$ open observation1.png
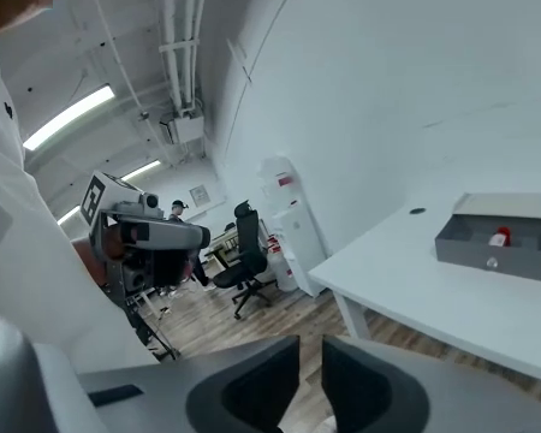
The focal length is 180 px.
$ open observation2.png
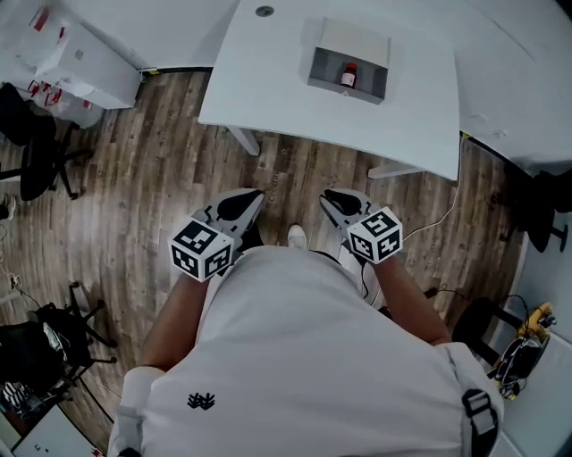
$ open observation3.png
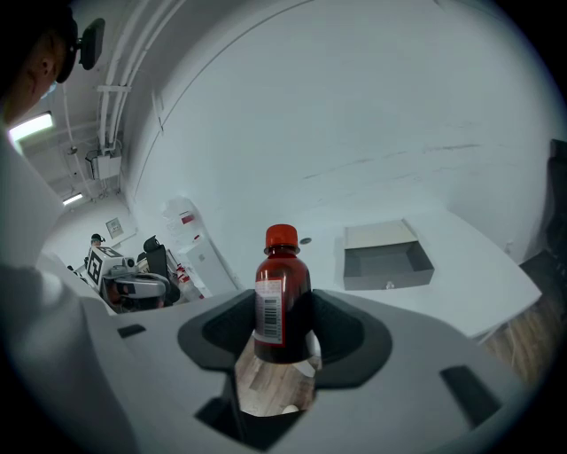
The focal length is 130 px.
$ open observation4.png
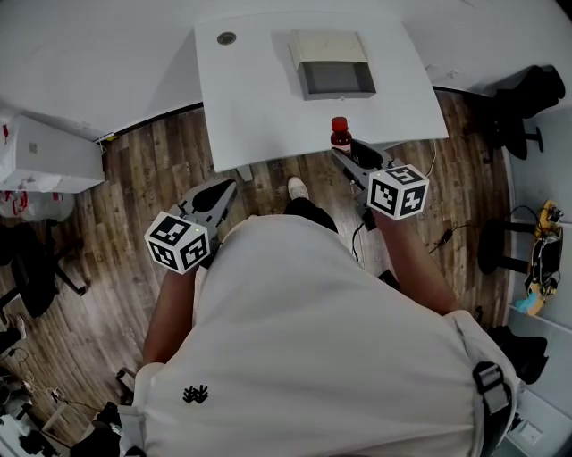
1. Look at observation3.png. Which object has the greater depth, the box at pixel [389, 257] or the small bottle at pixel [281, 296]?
The box, by depth.
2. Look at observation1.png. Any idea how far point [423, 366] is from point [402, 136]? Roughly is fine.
About 30 inches.
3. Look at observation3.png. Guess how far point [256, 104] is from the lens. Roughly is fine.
That's 21 inches.
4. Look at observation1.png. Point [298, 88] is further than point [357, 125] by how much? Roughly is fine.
That's about 9 inches.
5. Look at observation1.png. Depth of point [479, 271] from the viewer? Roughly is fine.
I'd say 6 inches.
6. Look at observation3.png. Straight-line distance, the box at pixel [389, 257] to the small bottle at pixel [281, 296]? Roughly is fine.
About 15 inches apart.
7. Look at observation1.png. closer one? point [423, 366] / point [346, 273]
The nearer one is point [423, 366].
